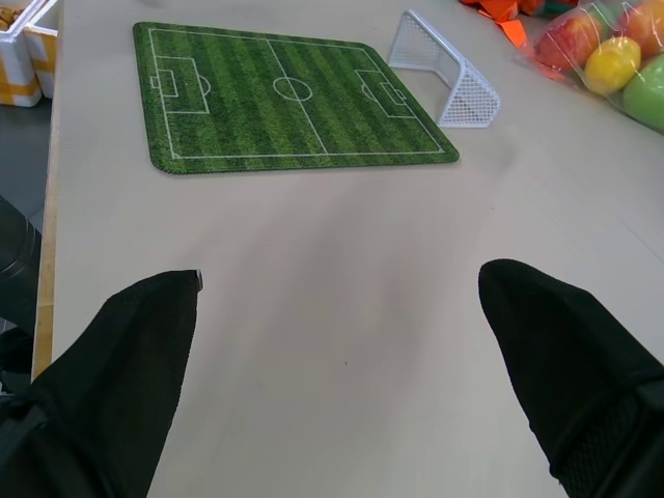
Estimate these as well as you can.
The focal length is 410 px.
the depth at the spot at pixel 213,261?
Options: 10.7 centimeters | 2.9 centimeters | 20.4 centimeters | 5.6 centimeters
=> 20.4 centimeters
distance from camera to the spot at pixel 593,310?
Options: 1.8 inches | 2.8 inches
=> 2.8 inches
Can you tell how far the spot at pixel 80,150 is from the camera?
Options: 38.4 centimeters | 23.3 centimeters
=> 23.3 centimeters
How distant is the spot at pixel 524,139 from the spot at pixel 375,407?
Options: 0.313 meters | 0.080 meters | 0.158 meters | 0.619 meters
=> 0.313 meters
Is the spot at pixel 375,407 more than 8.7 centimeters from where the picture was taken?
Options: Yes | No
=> Yes
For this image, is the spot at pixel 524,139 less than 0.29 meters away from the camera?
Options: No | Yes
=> No
